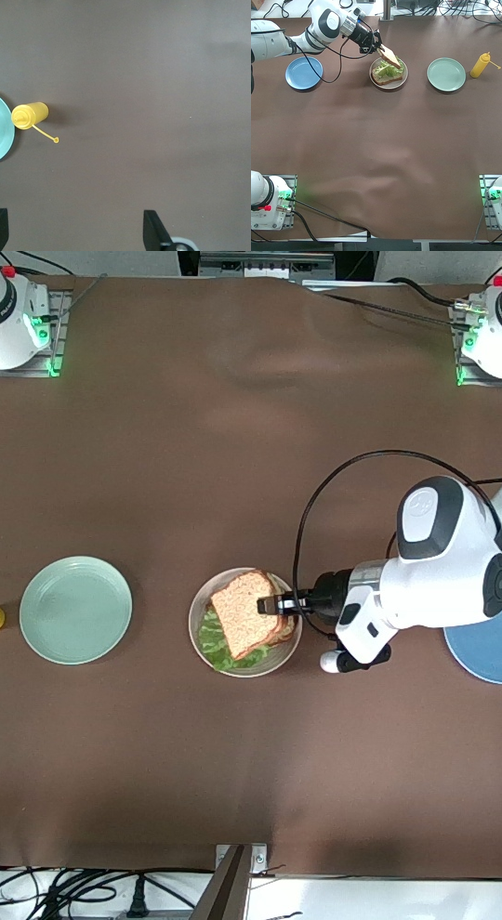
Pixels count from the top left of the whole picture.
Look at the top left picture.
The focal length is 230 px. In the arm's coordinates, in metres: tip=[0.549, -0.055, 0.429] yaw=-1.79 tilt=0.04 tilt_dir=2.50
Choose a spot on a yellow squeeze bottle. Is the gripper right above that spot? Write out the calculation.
Yellow squeeze bottle: pixel (29, 115)
Going straight down, the gripper lands at: (89, 129)
Error right in the image ≈ -0.109 m
Error up in the image ≈ 0.049 m
Image right, in the arm's axes = (cos(yaw), sin(yaw)) = (cos(-1.79), sin(-1.79)) = (-0.217, -0.976)
Image up, in the arm's axes = (-sin(yaw), cos(yaw)) = (0.976, -0.217)
Move = error right × image right + error up × image up = -0.109 × (-0.217, -0.976) + 0.049 × (0.976, -0.217) = (0.071, 0.096) m
Target = tip + move = (0.549, -0.055) + (0.071, 0.096) = (0.620, 0.041) m
Distance to move = √(0.071² + 0.096²) = 0.119 m
Lined up (within 0.02 m)? 0.119 ≥ 0.02, so no
